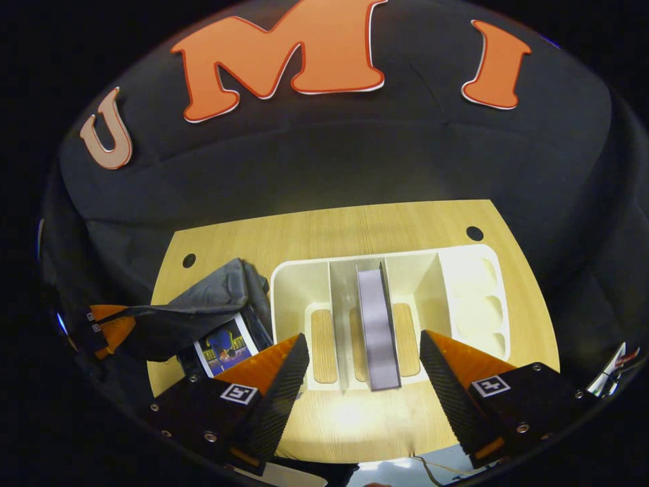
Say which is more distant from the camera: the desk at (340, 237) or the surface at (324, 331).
the desk at (340, 237)

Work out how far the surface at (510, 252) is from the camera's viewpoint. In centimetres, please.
41.5 centimetres

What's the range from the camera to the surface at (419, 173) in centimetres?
46.7 centimetres

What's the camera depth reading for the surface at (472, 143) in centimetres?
34.4 centimetres

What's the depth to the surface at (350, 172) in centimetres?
48.0 centimetres

